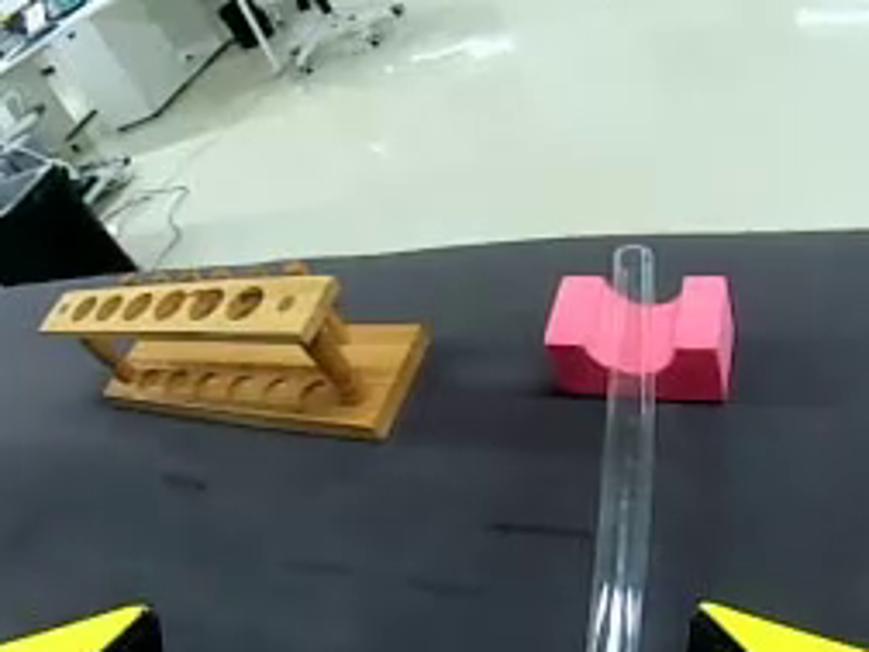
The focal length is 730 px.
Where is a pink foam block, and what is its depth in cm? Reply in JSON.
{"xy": [684, 353], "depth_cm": 29.5}
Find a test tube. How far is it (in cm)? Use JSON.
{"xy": [632, 401], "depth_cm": 31.3}
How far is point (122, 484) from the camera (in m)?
0.426
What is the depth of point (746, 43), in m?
1.979
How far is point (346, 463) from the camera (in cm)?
36.9
